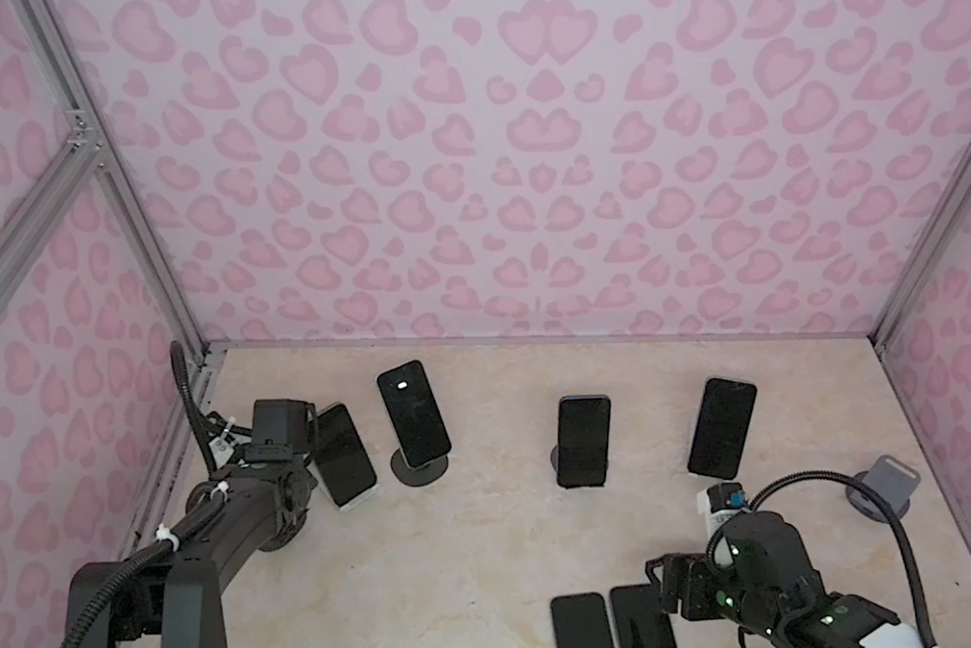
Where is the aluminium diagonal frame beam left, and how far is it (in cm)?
(73, 162), 88.1 cm
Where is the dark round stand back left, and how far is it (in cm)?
(423, 476), 104.4 cm
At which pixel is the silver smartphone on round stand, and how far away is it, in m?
(406, 392), 0.974 m
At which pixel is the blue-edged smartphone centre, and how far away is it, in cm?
(584, 421), 97.6 cm
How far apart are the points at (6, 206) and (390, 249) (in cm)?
49.3
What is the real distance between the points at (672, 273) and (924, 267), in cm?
38.7
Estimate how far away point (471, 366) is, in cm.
119.8
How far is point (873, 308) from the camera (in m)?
1.232
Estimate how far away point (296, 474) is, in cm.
70.9
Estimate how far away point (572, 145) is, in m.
0.995
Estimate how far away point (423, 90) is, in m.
0.941
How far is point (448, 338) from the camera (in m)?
1.259
